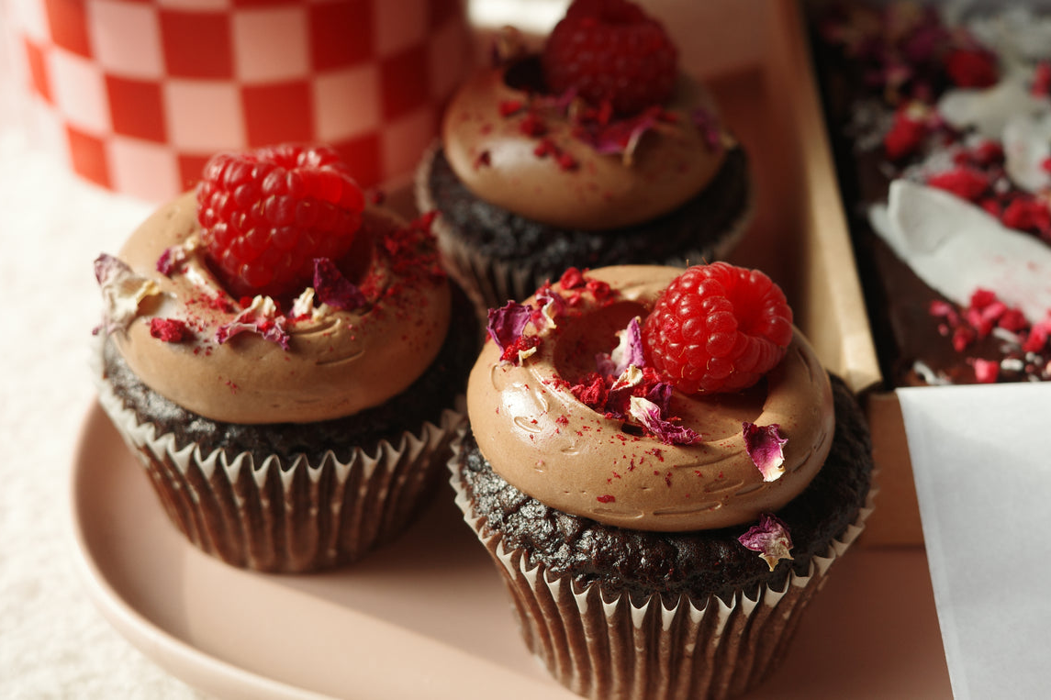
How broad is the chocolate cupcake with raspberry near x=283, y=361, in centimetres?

7.0 cm

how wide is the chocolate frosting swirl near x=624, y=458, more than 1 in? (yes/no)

Yes

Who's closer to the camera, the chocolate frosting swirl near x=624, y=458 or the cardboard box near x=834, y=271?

The chocolate frosting swirl

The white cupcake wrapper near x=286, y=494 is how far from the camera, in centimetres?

33.9 cm

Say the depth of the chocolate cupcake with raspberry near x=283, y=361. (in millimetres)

325 mm

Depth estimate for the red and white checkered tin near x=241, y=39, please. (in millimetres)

401 mm

